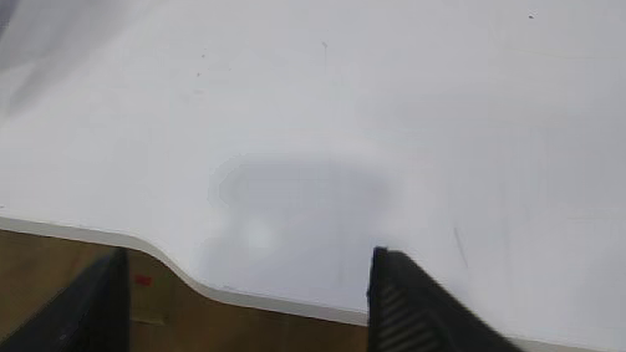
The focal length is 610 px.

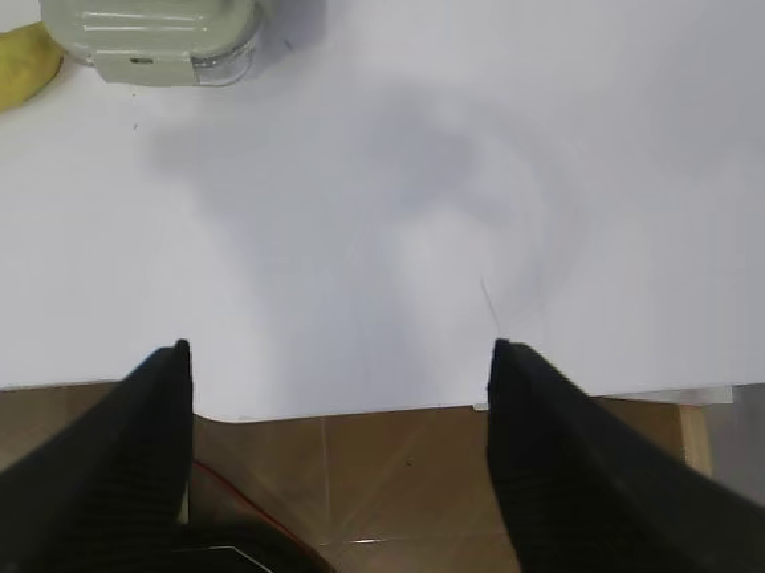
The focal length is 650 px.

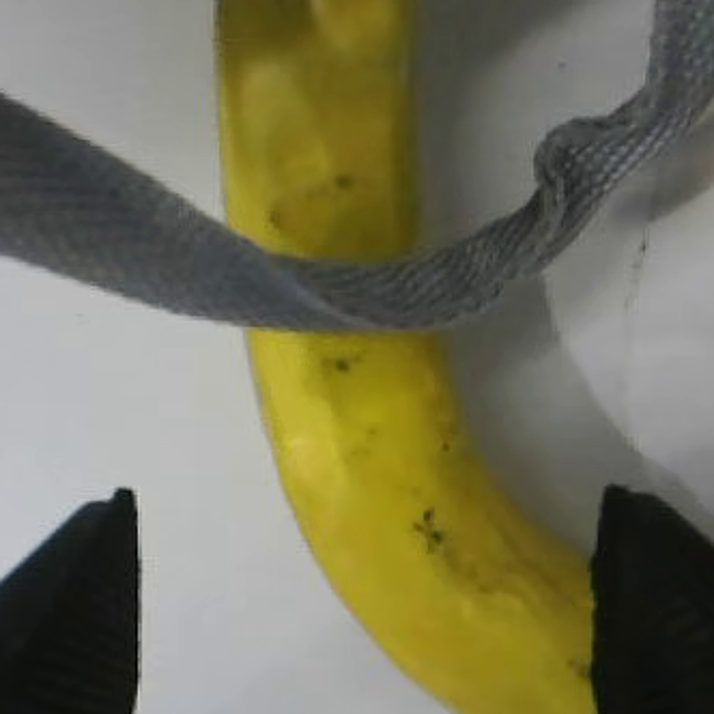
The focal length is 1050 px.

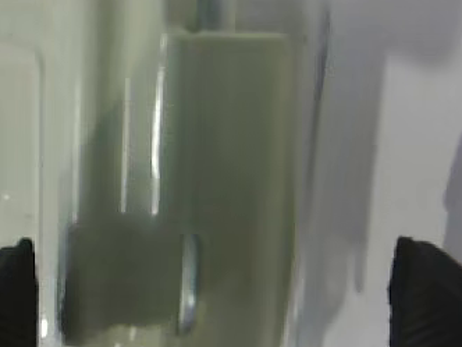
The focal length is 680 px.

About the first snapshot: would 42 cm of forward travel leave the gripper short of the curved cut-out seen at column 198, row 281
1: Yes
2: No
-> 2
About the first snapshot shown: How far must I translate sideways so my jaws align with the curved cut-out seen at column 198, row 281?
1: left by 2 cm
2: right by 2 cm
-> 1
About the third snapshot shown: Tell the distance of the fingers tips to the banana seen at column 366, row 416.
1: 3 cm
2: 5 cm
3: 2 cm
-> 2
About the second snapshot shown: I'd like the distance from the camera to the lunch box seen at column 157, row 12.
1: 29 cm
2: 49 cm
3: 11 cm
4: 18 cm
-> 1
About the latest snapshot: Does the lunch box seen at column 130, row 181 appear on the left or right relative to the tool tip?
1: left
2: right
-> 1
